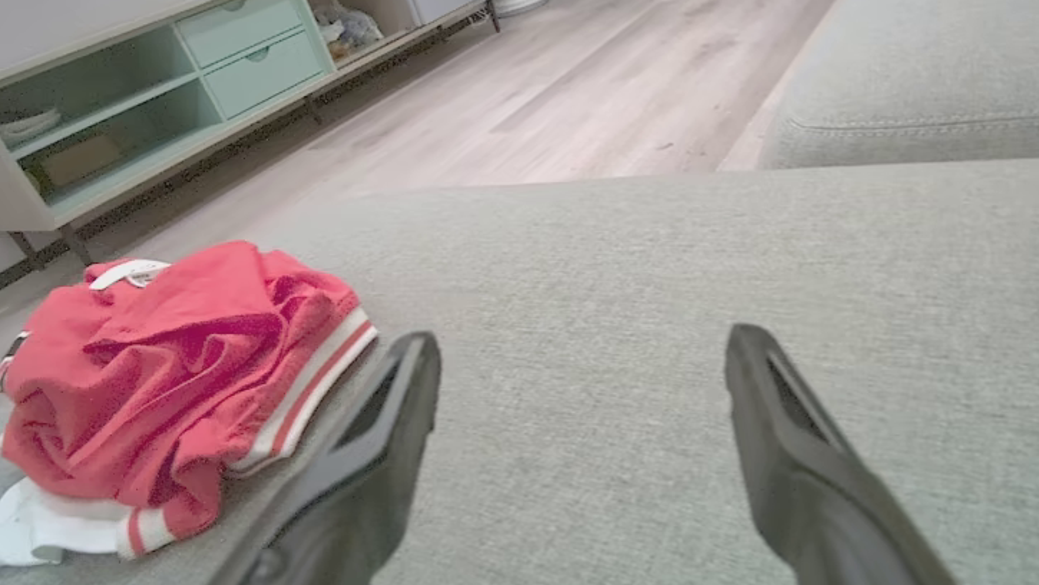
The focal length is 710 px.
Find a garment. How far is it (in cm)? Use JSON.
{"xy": [178, 363], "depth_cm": 27.6}
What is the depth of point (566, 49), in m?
2.342
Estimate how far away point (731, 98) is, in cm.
155.3
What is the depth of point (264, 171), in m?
2.126
